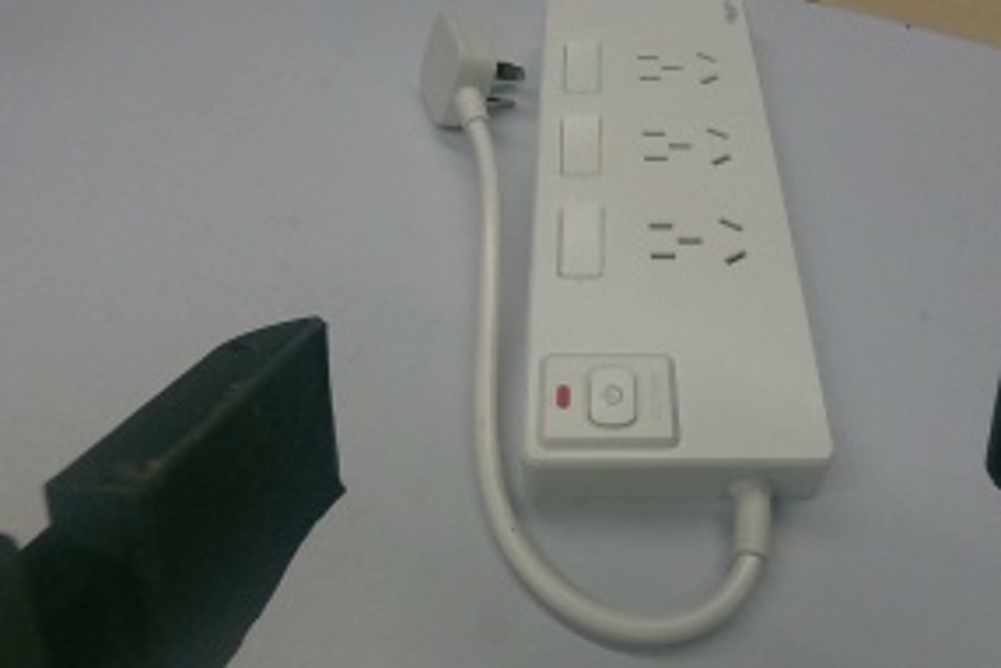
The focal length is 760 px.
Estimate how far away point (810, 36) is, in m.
0.350
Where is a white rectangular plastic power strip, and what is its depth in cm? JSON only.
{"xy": [677, 393], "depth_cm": 21.5}
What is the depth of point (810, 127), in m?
0.315
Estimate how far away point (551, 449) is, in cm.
20.5
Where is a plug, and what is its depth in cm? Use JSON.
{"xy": [460, 64], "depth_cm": 28.7}
